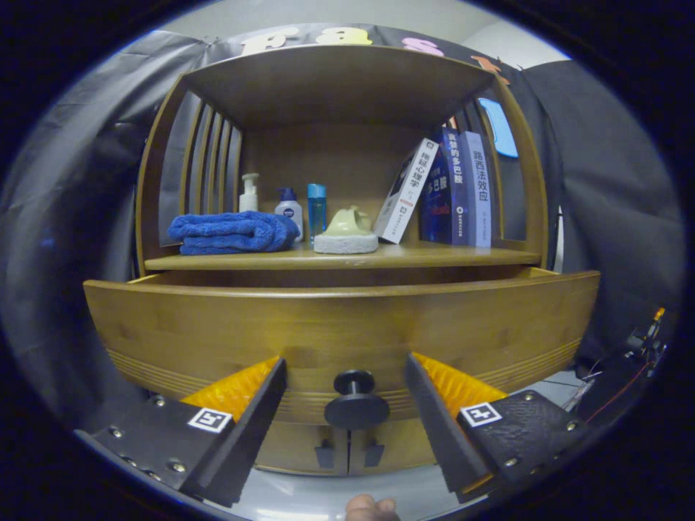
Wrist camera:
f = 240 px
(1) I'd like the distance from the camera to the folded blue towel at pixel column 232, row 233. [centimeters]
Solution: 28.6 centimeters
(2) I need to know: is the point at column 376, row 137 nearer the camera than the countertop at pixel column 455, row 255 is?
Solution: no
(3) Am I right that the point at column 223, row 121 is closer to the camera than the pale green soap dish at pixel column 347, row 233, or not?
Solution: no
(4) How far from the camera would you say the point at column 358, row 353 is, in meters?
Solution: 0.150 meters
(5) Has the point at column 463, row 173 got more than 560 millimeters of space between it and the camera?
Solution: no
